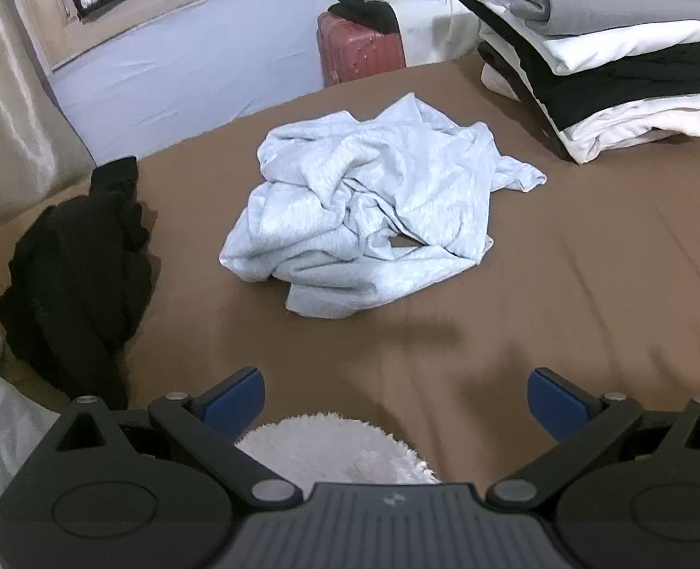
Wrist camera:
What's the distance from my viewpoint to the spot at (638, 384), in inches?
9.7 inches
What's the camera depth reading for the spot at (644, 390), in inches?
9.5 inches
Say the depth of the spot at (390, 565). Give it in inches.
1.8 inches
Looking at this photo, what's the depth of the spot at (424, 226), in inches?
15.3 inches
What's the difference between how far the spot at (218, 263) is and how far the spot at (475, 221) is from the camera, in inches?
2.9 inches
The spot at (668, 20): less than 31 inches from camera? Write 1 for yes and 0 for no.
1
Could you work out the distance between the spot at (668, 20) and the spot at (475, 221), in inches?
15.1 inches
